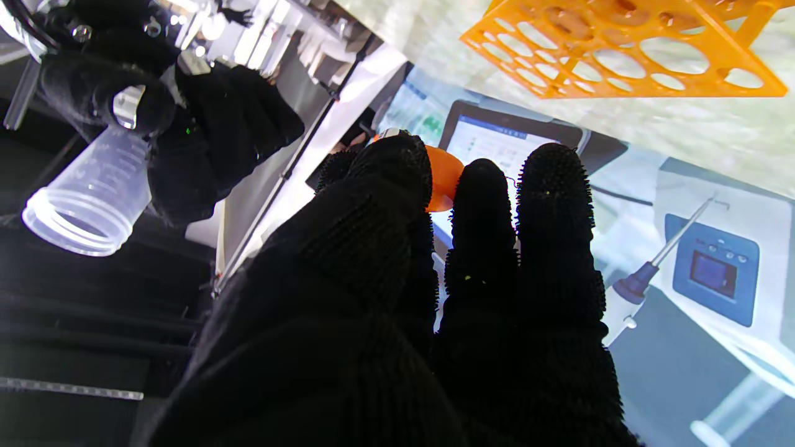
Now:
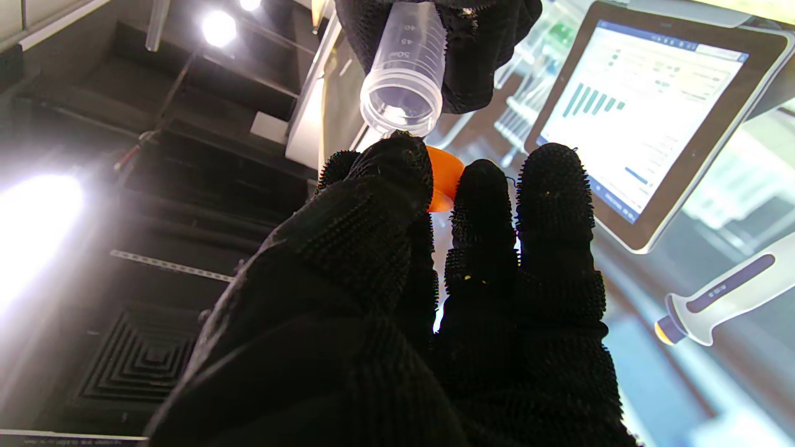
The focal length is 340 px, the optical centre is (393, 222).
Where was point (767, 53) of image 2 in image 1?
[572, 140]
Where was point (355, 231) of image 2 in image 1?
on the gripper
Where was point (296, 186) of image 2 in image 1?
[198, 270]
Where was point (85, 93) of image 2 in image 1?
out of view
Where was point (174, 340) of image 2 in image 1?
out of view
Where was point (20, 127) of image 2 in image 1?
out of view
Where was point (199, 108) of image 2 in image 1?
hidden
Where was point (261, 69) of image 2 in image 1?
hidden
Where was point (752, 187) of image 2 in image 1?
hidden
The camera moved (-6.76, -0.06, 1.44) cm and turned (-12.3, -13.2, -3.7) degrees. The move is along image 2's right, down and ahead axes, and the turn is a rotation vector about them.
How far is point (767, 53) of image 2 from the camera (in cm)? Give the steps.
Same point in image 1: (572, 140)
Lens distortion: too large to triangulate
Depth by eye ~ 47.7 cm
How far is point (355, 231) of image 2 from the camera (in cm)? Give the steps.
Same point in image 1: it moves with the camera, so can't triangulate
Depth by eye ~ 6.8 cm
